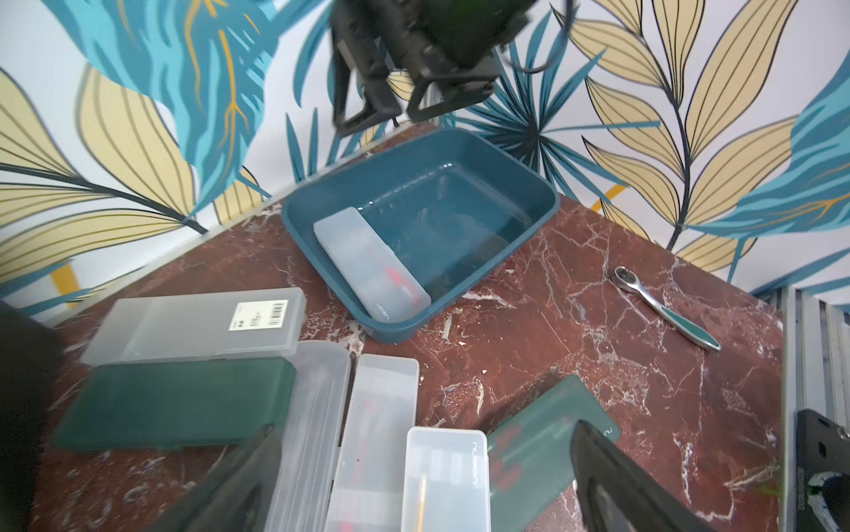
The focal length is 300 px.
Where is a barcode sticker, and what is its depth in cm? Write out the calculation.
Location: (258, 314)
Opposite edges: (233, 316), (284, 313)
Span in pixels = √((284 − 233)² + (316 − 313)²) = 51 px
Physical span ≈ 5.7 cm
Depth = focal length × physical span / span in pixels = 300 × 5.7 / 51 = 33.5 cm
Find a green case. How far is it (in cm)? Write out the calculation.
Location: (160, 405)
Opposite edges: (171, 362), (175, 447)
Span in pixels = √((175 − 171)² + (447 − 362)²) = 85 px
Physical span ≈ 7.6 cm
Depth = focal length × physical span / span in pixels = 300 × 7.6 / 85 = 26.8 cm
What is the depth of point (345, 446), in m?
0.28
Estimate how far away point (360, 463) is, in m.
0.28
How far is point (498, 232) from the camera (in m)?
0.49
